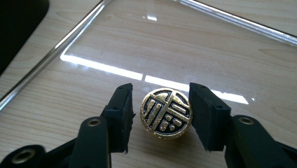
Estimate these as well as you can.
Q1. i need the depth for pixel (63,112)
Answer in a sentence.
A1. It's about 12.7 cm away.

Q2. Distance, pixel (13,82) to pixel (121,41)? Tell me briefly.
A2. Somewhere around 10.8 cm.

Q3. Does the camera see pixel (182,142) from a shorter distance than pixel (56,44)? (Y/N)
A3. Y.

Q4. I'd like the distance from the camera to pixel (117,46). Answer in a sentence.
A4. The camera is 15.2 cm from pixel (117,46).

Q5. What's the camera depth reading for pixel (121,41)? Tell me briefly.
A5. Close to 15.4 cm.

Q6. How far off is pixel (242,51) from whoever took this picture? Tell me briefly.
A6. Looks like 14.2 cm.

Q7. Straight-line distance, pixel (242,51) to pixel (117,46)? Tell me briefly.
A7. roughly 12.0 cm

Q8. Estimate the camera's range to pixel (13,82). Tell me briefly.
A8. Depth: 14.1 cm.

